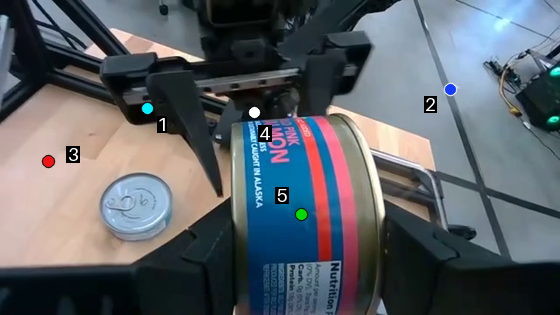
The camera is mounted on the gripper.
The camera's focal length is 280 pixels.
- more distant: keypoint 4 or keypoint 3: keypoint 3
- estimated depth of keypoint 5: 8.1 cm
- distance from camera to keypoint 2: 274.5 cm
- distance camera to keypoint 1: 18.7 cm
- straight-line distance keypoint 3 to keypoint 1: 32.3 cm
